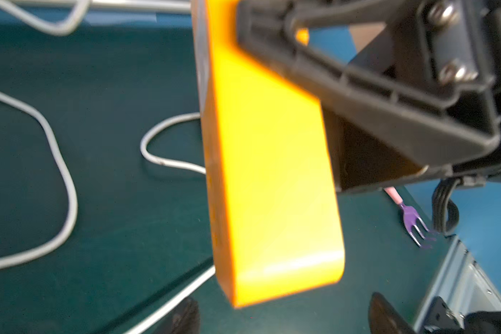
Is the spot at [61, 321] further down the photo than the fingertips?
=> Yes
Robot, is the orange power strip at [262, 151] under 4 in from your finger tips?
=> Yes
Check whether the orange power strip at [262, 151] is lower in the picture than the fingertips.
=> No
